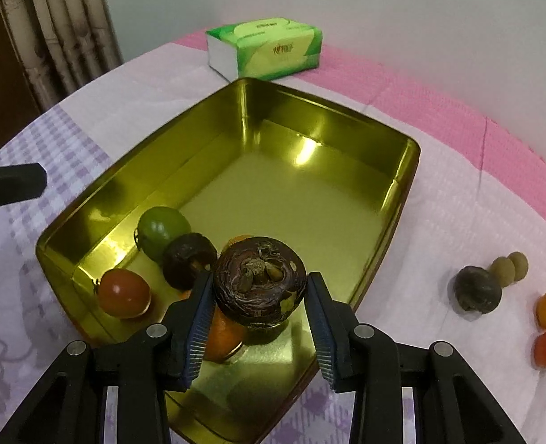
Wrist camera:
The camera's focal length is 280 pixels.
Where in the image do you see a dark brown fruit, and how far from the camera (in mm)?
(258, 280), 109 mm
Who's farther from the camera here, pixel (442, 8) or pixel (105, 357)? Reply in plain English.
Pixel (442, 8) is more distant.
